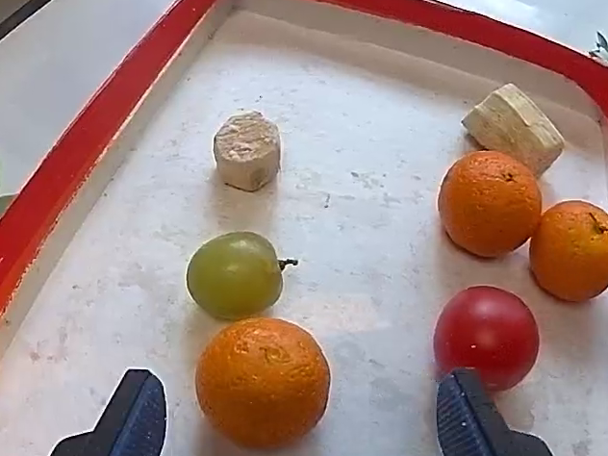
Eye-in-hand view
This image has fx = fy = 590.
<question>If you rotated the image a half turn, which side of the red tomato at (485, 335) would the short beige corncob stub at (248, 150) be on, left or right?</question>
<answer>right</answer>
<question>If a laser pointer's dot moved from the red tomato at (485, 335) to the short beige corncob stub at (248, 150) on a screen displaying this picture, would it travel right or left?</question>
<answer>left</answer>
